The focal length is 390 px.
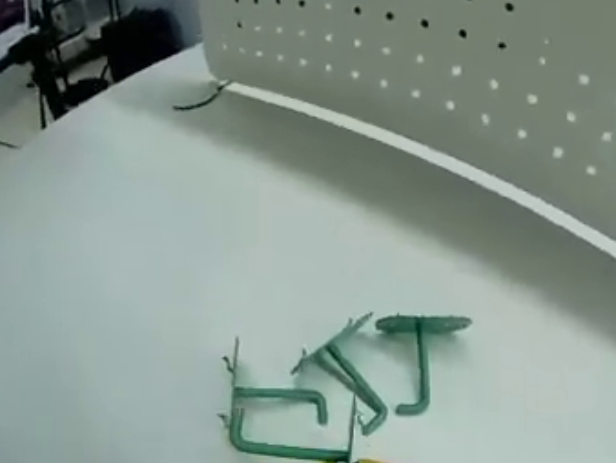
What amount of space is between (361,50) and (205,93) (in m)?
0.196

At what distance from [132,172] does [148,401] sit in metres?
0.200

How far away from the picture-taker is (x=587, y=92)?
0.166 meters

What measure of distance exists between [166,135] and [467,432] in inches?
12.91

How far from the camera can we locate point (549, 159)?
0.208 metres

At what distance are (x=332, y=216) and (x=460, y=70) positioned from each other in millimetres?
127

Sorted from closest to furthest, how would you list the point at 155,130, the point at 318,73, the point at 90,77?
the point at 318,73 → the point at 155,130 → the point at 90,77

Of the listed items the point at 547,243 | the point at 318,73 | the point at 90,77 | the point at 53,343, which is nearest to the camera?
the point at 53,343

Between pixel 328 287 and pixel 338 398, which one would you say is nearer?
pixel 338 398

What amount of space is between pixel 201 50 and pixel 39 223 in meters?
0.359

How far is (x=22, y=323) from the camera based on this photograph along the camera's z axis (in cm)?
19.7

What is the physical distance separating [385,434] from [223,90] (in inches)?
14.30

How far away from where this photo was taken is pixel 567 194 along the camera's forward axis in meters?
0.210

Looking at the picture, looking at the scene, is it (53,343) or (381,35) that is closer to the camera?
(53,343)

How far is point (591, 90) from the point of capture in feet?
0.535

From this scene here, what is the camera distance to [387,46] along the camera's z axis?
244 mm

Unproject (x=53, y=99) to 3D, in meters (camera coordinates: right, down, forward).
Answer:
(-0.530, -0.291, 0.643)

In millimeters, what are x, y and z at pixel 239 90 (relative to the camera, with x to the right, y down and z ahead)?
(-73, -150, 384)

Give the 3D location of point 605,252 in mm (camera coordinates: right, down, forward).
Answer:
(199, 7, 203)

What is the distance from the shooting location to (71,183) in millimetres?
300

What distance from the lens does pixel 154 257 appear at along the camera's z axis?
0.226 m

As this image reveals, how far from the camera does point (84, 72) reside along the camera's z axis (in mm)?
3126

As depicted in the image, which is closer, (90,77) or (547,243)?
(547,243)
